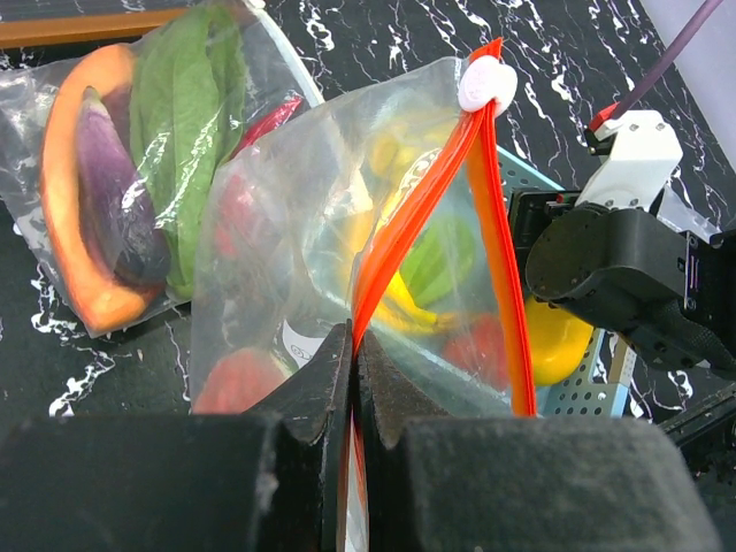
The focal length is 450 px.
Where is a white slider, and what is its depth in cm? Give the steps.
Location: (489, 79)
Endpoints: (461, 78), (513, 95)
Size in pixels = √((513 − 461)² + (95 − 78)²) = 55 px
True size ≈ 1.5 cm
Distance from the camera = focal length × true size ÷ size in pixels = 450 × 1.5 ÷ 55 = 12.3 cm
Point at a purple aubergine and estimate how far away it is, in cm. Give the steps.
Location: (119, 215)
Endpoints: (80, 201), (141, 179)
Size in pixels = √((141 − 80)² + (201 − 179)²) = 65 px
True size ≈ 4.6 cm
Distance from the camera = focal length × true size ÷ size in pixels = 450 × 4.6 ÷ 65 = 31.8 cm
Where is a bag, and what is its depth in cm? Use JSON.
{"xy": [119, 135], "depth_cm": 34.7}
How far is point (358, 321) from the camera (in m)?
0.126
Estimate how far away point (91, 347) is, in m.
0.346
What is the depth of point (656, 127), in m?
0.291
